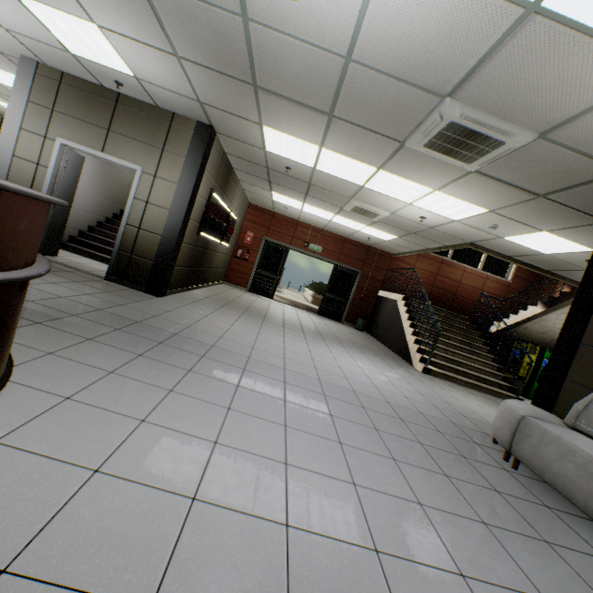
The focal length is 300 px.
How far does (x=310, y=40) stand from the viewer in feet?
8.93

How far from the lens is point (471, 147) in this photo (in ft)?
11.1

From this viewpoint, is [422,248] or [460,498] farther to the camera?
[422,248]

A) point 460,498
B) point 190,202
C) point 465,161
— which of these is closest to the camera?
point 460,498

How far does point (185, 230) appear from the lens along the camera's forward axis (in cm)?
582

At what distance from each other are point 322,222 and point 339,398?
26.0ft

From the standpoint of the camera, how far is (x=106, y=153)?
5399 millimetres

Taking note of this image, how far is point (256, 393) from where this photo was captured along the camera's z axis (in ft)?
9.76

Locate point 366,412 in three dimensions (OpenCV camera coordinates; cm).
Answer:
(82, 135, 349)

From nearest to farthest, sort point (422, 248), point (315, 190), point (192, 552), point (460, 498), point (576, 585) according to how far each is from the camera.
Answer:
1. point (192, 552)
2. point (576, 585)
3. point (460, 498)
4. point (315, 190)
5. point (422, 248)

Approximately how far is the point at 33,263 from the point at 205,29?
9.41 ft

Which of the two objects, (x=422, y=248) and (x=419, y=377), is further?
(x=422, y=248)

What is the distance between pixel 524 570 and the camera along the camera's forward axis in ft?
5.98

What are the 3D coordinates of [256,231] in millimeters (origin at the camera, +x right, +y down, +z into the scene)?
(-1576, -2522, 11717)

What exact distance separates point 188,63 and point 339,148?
2276mm

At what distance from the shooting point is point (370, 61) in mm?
2724

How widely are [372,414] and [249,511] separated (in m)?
2.24

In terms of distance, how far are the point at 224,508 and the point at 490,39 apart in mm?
3474

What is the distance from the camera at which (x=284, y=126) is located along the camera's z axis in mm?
4516

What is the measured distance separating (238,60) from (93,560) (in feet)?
13.9

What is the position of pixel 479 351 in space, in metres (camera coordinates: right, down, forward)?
(5.16, 1.57, 8.49)

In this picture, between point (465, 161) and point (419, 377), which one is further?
point (419, 377)

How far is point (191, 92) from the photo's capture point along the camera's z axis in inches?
174
